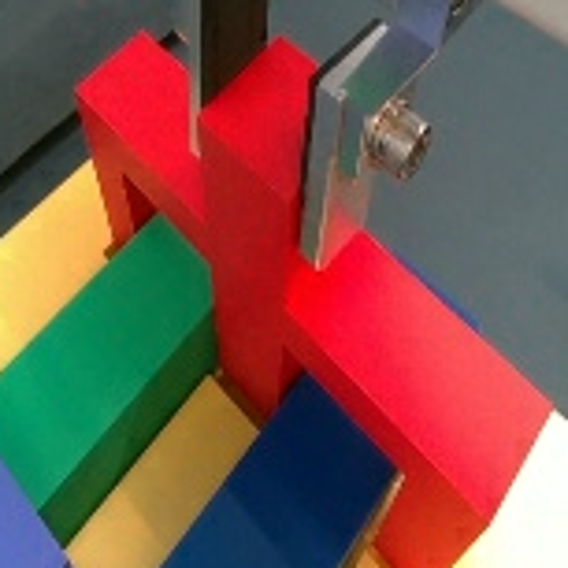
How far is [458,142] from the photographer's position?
36.2 cm

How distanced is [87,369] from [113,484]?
36mm

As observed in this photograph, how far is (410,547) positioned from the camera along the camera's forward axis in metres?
0.173

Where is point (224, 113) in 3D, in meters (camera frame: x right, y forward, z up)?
(-0.014, 0.139, 0.031)

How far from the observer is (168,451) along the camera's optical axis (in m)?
0.204

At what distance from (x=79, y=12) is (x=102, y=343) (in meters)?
0.211

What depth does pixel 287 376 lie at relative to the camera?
19.1cm

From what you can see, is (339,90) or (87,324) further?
(87,324)

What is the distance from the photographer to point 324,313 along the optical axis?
0.155 metres

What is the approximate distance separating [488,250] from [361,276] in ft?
0.622

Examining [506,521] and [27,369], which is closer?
[27,369]

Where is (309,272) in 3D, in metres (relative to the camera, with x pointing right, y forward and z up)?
(0.007, 0.160, 0.002)

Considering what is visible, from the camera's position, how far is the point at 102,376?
0.184m

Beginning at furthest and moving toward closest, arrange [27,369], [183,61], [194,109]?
[183,61]
[27,369]
[194,109]

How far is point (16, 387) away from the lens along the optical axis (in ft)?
0.590

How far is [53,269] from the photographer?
0.768 feet

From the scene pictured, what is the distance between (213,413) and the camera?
0.696 feet

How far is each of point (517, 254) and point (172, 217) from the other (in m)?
0.216

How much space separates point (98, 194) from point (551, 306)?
9.15 inches

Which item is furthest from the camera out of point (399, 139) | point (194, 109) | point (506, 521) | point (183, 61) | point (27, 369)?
point (183, 61)

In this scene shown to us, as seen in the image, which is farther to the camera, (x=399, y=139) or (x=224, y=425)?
(x=224, y=425)

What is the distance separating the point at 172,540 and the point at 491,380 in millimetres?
109

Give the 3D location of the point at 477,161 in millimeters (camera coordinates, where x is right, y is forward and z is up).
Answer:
(114, 356, 55)
